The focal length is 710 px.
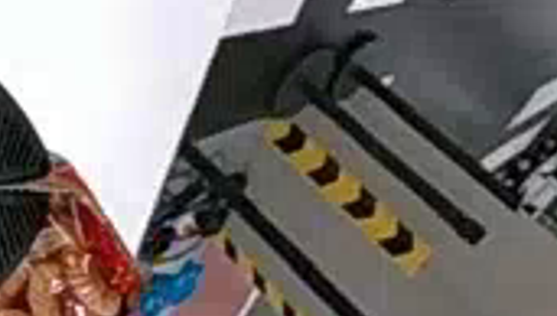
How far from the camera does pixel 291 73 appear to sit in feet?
8.400

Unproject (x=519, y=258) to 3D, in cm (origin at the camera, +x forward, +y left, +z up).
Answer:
(277.9, -94.9, -40.1)

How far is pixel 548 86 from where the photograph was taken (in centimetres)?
680.8

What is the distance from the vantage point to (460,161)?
2753mm

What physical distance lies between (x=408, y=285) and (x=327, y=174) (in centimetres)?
50.2

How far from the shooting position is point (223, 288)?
12.889 feet

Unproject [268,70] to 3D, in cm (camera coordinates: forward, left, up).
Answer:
(248.1, 3.5, 30.5)

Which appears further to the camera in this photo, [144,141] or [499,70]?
[499,70]

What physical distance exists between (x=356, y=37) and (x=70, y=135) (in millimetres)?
2347

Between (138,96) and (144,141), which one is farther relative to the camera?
(144,141)

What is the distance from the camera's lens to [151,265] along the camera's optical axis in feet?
9.174

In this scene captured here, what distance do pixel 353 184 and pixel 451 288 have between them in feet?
1.673

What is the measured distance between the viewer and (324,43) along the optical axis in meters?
2.650

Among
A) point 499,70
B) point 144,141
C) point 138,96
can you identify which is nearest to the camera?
point 138,96

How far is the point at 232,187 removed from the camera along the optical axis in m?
1.913

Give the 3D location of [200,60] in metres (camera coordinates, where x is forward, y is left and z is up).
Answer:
(0.631, 0.070, 0.086)

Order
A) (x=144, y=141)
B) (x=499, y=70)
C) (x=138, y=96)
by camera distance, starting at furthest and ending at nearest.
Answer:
(x=499, y=70) → (x=144, y=141) → (x=138, y=96)

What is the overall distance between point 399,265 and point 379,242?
10.9 centimetres

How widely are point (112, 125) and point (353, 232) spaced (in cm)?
210.4

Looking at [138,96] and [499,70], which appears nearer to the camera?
[138,96]

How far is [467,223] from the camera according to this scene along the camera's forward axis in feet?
7.697

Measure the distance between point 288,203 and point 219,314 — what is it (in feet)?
5.509

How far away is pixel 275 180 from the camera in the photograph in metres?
2.820
